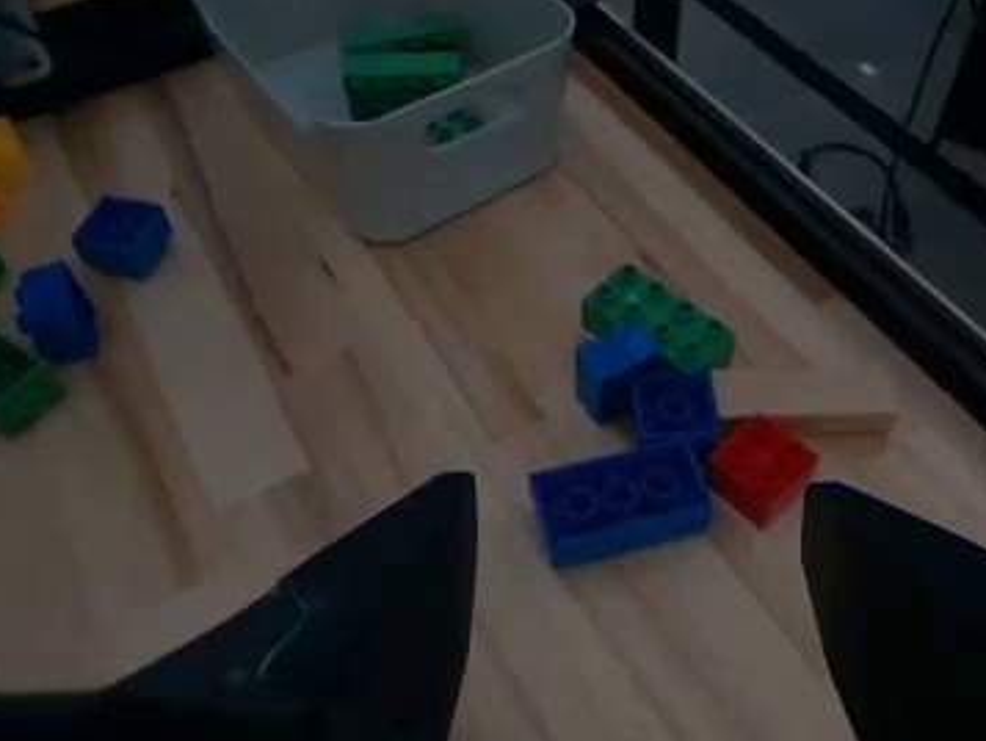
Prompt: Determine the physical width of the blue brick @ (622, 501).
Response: 3.6 cm

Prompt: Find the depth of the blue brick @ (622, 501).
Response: 34.2 cm

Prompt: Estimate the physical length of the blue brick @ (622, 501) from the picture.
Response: 6.4 cm

